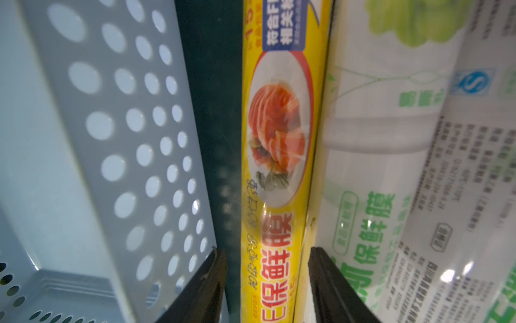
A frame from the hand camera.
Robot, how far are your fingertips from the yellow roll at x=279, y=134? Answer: Around 6 centimetres, I'd say.
